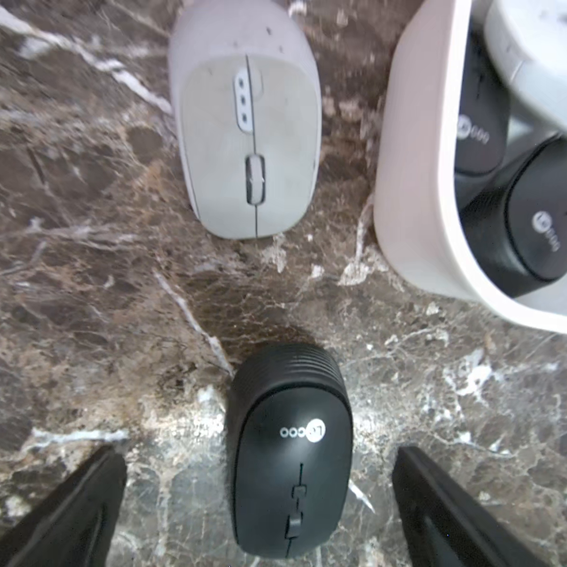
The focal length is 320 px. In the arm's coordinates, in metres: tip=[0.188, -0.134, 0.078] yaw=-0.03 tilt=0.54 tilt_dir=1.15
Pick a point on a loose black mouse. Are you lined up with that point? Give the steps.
Loose black mouse: at (288, 457)
Where the gripper would land: (236, 407)
Error right in the image ≈ 0.022 m
Error up in the image ≈ -0.018 m
Image right, in the arm's axes = (cos(yaw), sin(yaw)) = (cos(-0.03), sin(-0.03)) = (1.000, -0.030)
Image up, in the arm's axes = (-sin(yaw), cos(yaw)) = (0.030, 1.000)
Move = error right * image right + error up * image up = 0.022 * (1.000, -0.030) + (-0.018) * (0.030, 1.000) = (0.021, -0.019) m
Goal = tip + move = (0.188, -0.134) + (0.021, -0.019) = (0.209, -0.153) m
Distance to move = sqrt(0.021^2 + (-0.019)^2) = 0.028 m
Lined up (within 0.02 m)? 0.028 >= 0.02, so no
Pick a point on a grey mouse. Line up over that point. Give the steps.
Grey mouse: at (248, 127)
Where the gripper would land: (236, 407)
Error right in the image ≈ 0.002 m
Error up in the image ≈ 0.108 m
Image right, in the arm's axes = (cos(yaw), sin(yaw)) = (cos(-0.03), sin(-0.03)) = (1.000, -0.030)
Image up, in the arm's axes = (-sin(yaw), cos(yaw)) = (0.030, 1.000)
Move = error right * image right + error up * image up = 0.002 * (1.000, -0.030) + 0.108 * (0.030, 1.000) = (0.005, 0.108) m
Goal = tip + move = (0.188, -0.134) + (0.005, 0.108) = (0.193, -0.026) m
Distance to move = sqrt(0.005^2 + 0.108^2) = 0.108 m
Lined up already (within 0.02 m)? 0.108 >= 0.02, so no
